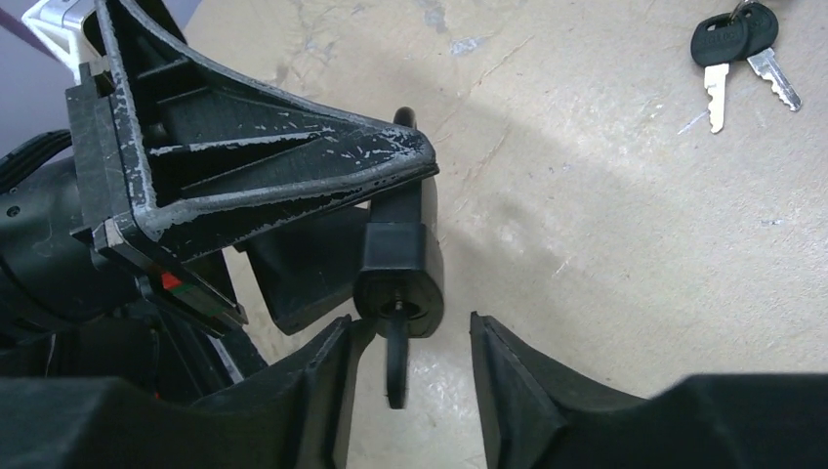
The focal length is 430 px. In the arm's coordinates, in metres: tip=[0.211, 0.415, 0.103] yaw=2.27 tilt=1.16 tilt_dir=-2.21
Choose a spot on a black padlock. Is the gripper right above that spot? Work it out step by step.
Black padlock: at (397, 287)
Going straight down, the gripper lands at: (416, 315)
Gap right in the image ≈ 0.007 m (measured parallel to the ground, though from here the point appears left of the landing spot)
Gap up in the image ≈ 0.006 m
Image right, in the arm's axes = (cos(yaw), sin(yaw)) = (cos(2.27), sin(2.27)) = (-0.644, 0.765)
Image up, in the arm's axes = (-sin(yaw), cos(yaw)) = (-0.765, -0.644)
Move = gap right × image right + gap up × image up = 0.007 × (-0.644, 0.765) + 0.006 × (-0.765, -0.644) = (-0.009, 0.001) m
Goal = tip + move = (0.211, 0.415) + (-0.009, 0.001) = (0.202, 0.416) m
Distance to move = √((-0.009)² + 0.001²) = 0.009 m
Lined up (within 0.02 m)? 0.009 < 0.02, so yes
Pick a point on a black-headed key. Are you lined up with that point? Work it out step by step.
Black-headed key: at (720, 43)
Going straight down, the gripper lands at: (416, 315)
Gap right in the image ≈ 0.118 m
Gap up in the image ≈ 0.124 m
Image right, in the arm's axes = (cos(yaw), sin(yaw)) = (cos(2.27), sin(2.27)) = (-0.644, 0.765)
Image up, in the arm's axes = (-sin(yaw), cos(yaw)) = (-0.765, -0.644)
Move = gap right × image right + gap up × image up = 0.118 × (-0.644, 0.765) + 0.124 × (-0.765, -0.644) = (-0.171, 0.010) m
Goal = tip + move = (0.211, 0.415) + (-0.171, 0.010) = (0.040, 0.425) m
Distance to move = √((-0.171)² + 0.010²) = 0.171 m
Lined up (within 0.02 m)? 0.171 ≥ 0.02, so no
